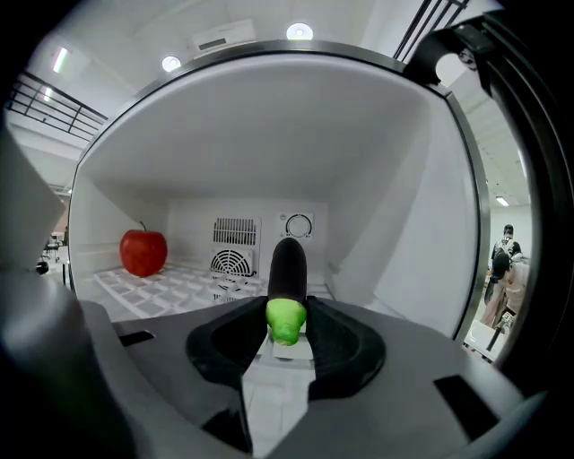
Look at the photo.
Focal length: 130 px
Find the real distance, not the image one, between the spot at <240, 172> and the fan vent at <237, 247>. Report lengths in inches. 5.7 inches or so.
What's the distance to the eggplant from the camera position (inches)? Roughly 4.1 inches from the viewpoint.
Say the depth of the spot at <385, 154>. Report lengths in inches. Maybe 2.6 inches.
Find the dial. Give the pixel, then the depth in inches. <297, 225>, 9.1 inches
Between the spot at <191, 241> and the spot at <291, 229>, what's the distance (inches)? roughly 8.3 inches
